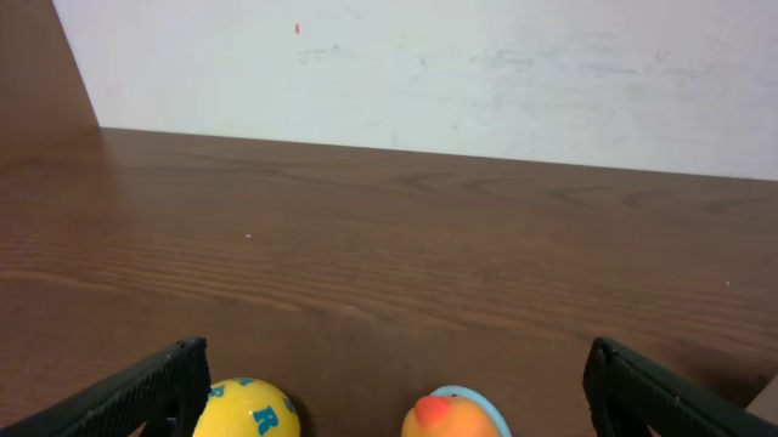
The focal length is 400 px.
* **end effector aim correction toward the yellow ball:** 6.7 centimetres to the left and 9.3 centimetres down
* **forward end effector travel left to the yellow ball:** 5.7 centimetres
